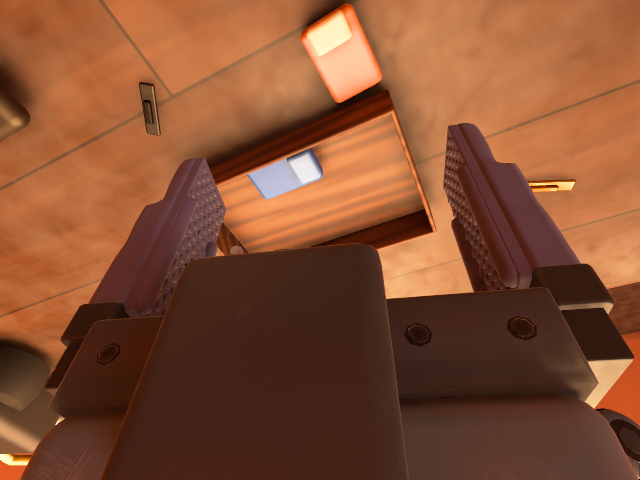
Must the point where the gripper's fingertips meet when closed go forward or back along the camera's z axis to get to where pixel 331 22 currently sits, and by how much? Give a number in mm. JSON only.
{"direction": "forward", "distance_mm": 53}

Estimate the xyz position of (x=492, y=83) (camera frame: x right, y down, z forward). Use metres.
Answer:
(0.113, -0.102, 0.246)

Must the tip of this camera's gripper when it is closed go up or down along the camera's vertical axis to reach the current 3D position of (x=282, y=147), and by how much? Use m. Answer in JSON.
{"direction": "up", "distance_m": 0.035}

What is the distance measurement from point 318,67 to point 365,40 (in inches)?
1.24

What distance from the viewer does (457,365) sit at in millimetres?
63

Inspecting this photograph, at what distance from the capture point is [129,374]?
7.1cm

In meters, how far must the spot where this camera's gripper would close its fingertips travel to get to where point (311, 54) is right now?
0.108

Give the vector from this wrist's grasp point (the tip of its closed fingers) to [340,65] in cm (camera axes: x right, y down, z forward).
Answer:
(1.0, -7.8, 7.3)

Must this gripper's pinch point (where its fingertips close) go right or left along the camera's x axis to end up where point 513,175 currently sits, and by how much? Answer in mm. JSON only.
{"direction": "right", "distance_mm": 55}

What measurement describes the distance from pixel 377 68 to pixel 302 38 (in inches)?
1.91

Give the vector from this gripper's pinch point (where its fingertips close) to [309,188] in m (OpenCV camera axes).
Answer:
(-0.011, -0.013, 0.146)

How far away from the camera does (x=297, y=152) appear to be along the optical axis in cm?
24.7

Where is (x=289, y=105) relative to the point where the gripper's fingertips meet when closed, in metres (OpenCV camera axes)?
(-0.024, -0.064, 0.104)

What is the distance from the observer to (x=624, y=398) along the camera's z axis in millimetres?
1598

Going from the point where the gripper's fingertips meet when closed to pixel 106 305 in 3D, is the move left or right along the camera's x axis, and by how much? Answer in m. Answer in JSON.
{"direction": "left", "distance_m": 0.058}

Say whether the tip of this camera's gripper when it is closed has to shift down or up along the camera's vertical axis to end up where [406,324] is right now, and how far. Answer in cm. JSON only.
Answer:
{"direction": "down", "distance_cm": 4.4}

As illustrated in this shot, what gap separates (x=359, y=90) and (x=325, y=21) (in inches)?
1.80

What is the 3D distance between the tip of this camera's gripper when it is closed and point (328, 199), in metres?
0.153

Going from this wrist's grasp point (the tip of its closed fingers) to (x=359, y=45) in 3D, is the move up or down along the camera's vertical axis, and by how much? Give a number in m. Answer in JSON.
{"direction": "up", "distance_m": 0.086}

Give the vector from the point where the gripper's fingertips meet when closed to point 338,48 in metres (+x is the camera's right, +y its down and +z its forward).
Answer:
(0.008, -0.085, 0.066)
